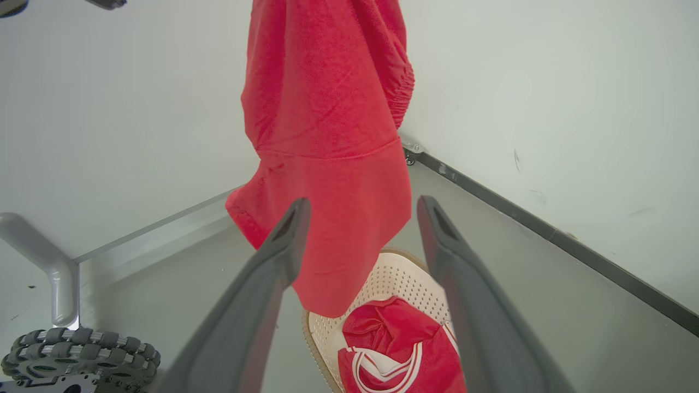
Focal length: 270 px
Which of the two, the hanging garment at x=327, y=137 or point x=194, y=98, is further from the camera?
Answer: My answer is point x=194, y=98.
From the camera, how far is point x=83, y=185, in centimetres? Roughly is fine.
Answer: 57 centimetres.
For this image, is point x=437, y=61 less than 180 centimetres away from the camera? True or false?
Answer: true
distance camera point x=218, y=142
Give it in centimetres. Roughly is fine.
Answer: Looks like 71 centimetres.
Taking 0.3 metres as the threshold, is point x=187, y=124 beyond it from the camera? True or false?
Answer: true
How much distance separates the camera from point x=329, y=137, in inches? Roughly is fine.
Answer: It's 7 inches away.
